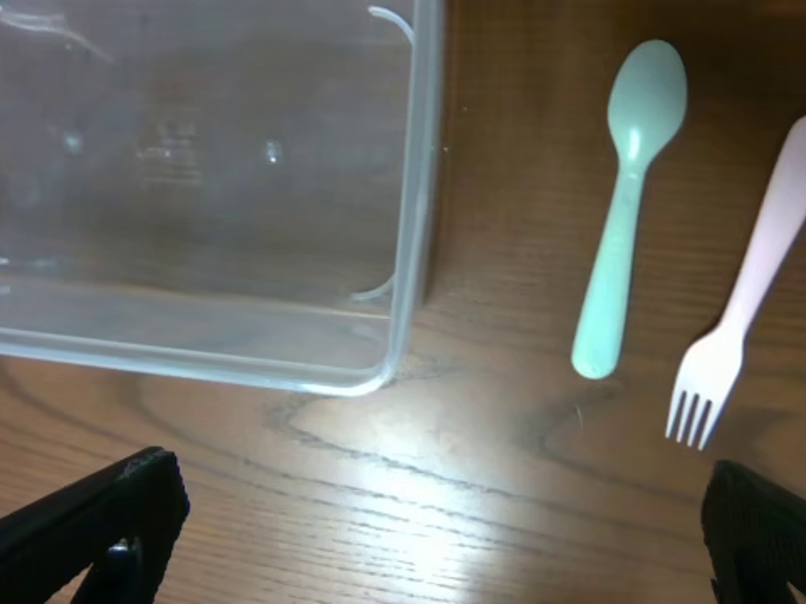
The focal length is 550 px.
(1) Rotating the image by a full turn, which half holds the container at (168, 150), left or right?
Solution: left
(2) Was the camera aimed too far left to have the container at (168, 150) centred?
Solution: no
